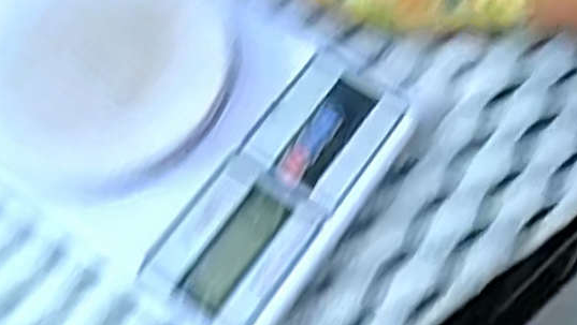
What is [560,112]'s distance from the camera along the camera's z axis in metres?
0.440

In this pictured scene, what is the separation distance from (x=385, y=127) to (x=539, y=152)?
0.264 ft

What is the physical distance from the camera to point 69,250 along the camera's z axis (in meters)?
0.394

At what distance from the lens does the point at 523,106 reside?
0.438 meters

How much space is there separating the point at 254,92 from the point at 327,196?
2.57 inches

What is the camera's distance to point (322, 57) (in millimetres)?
434

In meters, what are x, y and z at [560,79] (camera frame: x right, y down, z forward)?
(0.145, -0.044, 0.446)

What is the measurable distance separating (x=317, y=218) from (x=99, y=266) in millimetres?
103

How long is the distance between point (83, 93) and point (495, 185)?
0.211 meters

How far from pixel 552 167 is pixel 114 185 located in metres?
0.218

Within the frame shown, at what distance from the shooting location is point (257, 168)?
402 mm

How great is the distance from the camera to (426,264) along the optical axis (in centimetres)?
39.9

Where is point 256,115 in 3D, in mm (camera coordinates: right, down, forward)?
(-16, -23, 414)

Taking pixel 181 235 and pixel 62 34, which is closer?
pixel 181 235

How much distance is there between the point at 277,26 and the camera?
445 millimetres

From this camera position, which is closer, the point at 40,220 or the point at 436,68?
the point at 40,220

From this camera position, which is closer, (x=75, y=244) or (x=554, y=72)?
(x=75, y=244)

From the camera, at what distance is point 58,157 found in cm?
40.8

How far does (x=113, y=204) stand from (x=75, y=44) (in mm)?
92

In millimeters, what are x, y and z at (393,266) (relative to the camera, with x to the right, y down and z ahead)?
(49, 49, 397)

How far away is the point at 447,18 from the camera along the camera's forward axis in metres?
0.437
